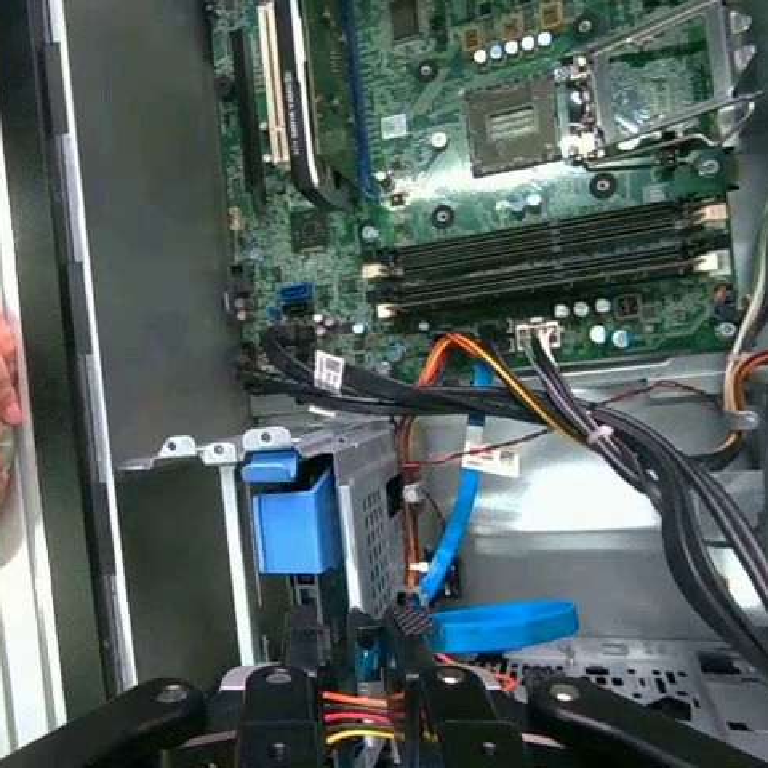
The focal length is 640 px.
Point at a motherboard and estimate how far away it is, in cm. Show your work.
Location: (496, 168)
Edges: (227, 192), (734, 180)
Span in pixels = √((734 − 227)² + (192 − 180)²) = 507 px
Real span ≈ 25.2 cm
Depth = focal length × real span / span in pixels = 640 × 25.2 / 507 = 31.8 cm
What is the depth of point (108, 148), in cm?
24.1
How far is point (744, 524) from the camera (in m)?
0.212
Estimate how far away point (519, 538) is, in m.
0.330
